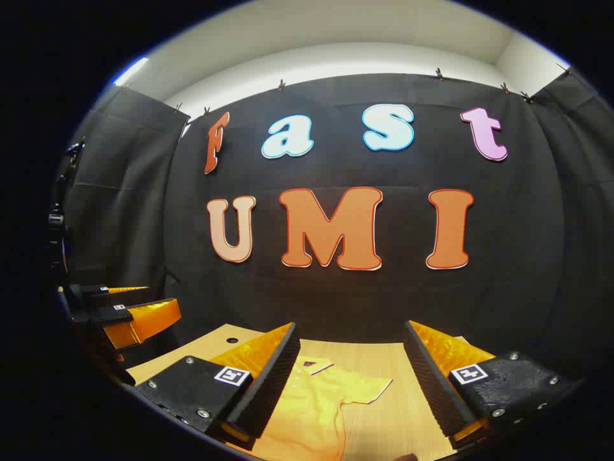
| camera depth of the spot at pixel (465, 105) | 50 centimetres. |
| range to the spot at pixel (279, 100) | 78 centimetres. |
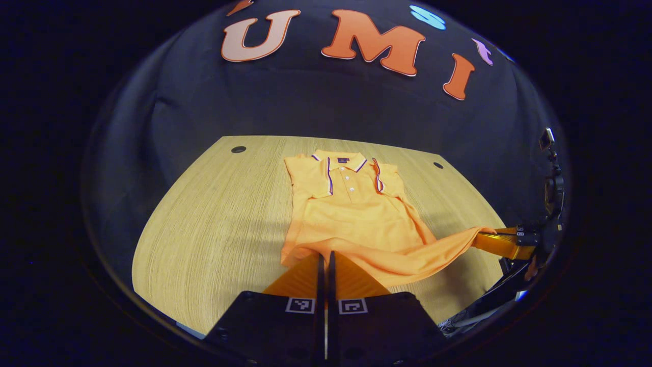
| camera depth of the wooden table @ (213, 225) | 27 centimetres. |
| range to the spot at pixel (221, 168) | 42 centimetres. |
